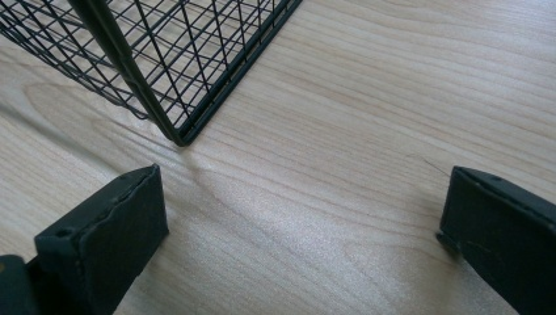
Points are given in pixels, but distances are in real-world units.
**Question:** What's the length of the vector from the spot at column 516, row 45 to the spot at column 209, row 219?
**Answer:** 19.4 cm.

**Question:** The spot at column 209, row 219 is how far from the camera?
**Answer:** 12.6 cm.

**Question:** Which object has the greater depth, the spot at column 455, row 150 or the spot at column 290, row 268?
**Answer:** The spot at column 455, row 150.

